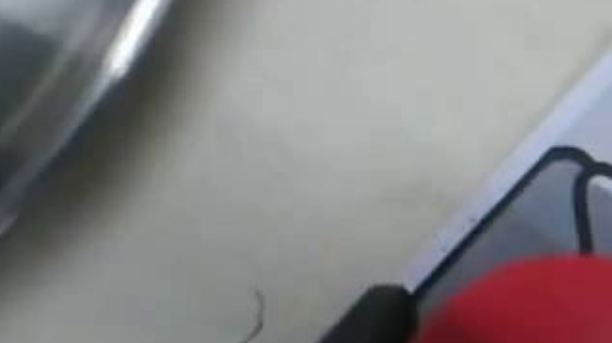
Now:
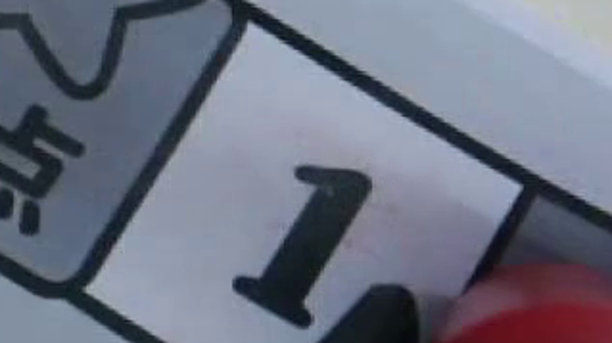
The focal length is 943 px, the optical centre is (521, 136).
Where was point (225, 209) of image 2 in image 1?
out of view
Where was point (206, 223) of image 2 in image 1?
out of view
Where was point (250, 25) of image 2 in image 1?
out of view
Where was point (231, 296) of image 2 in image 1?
out of view
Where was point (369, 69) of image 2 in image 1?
out of view
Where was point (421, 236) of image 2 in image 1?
out of view
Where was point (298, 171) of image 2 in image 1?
out of view
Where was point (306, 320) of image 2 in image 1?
out of view
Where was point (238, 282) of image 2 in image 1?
out of view
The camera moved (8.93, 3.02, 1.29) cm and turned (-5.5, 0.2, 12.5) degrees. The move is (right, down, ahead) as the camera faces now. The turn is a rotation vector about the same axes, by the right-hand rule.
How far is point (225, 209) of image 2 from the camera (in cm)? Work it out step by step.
Same point in image 1: out of view, so can't triangulate
Depth ≈ 13.3 cm
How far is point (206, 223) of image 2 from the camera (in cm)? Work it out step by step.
Same point in image 1: out of view, so can't triangulate
Depth ≈ 13.3 cm
